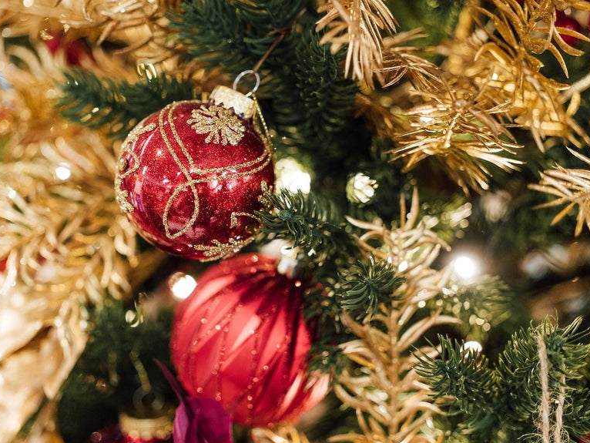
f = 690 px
[request] How wide must the gripper open to fit around the red glass ornament near (246, 343) in cm?
[reply] 7.8 centimetres.
[request] Confirm or deny: the small red ornament near (196, 176) is wider than 10 centimetres.
[reply] No.
[request] What distance separates the small red ornament near (196, 176) from the camera in cm?
[reply] 28.8 centimetres.
[request] How far apart, point to point, are the red glass ornament near (246, 343) and the artificial pine sprig near (116, 99) in cm?
[reply] 13.4 centimetres.
[request] How far would I have to move to get from the small red ornament near (196, 176) to the gold glitter branch near (458, 135) in a straight line in cm?
[reply] 11.1 centimetres.
